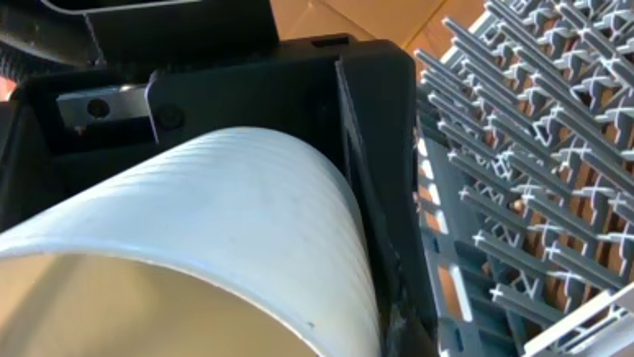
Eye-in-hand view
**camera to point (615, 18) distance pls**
Point (615, 18) lies at roughly 48.6 cm from the camera.

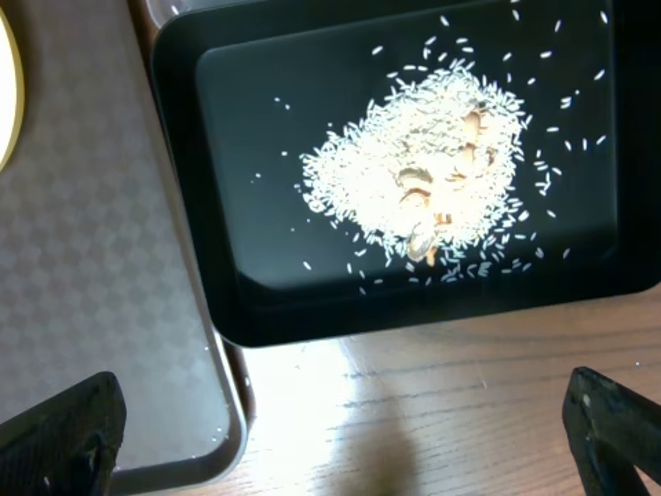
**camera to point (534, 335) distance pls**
Point (534, 335) lies at roughly 30.8 cm from the camera.

